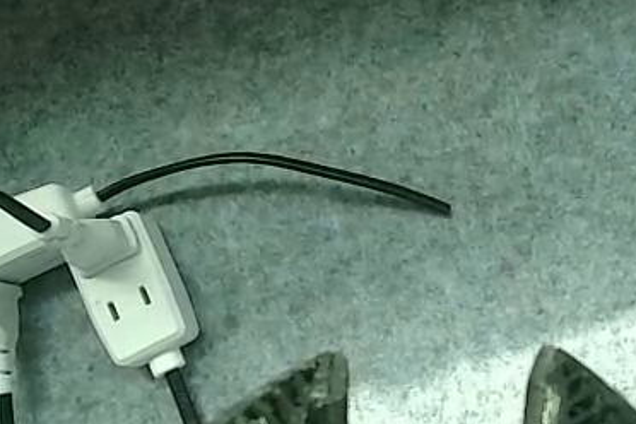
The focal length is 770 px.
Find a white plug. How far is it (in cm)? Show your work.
Position in the image: (137, 303)
Edge pixels: (90, 314), (179, 276)
Apparent size = √((179 − 90)² + (314 − 276)²) = 97 px
Actual size ≈ 3.2 cm
Distance from the camera = focal length × actual size ÷ apparent size = 770 × 3.2 ÷ 97 = 25.4 cm
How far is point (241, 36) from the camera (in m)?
0.30
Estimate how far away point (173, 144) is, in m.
0.29
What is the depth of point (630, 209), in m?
0.28
